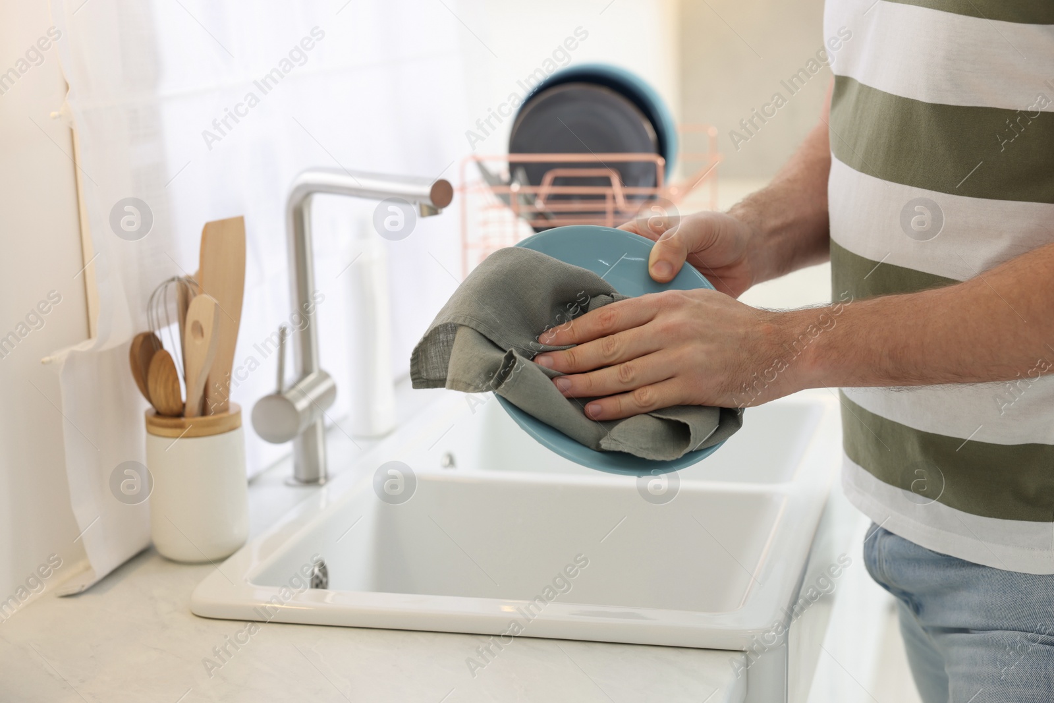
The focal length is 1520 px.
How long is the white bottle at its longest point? 0.8 feet.
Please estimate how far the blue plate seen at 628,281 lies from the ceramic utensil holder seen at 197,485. 1.4 feet.
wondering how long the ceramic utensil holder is 0.4 feet.
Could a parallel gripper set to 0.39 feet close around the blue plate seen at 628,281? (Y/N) N.
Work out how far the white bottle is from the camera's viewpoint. 5.7 feet.
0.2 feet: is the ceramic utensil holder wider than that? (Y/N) Y.
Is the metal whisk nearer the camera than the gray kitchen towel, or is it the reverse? The gray kitchen towel.
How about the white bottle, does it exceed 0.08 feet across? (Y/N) Y.
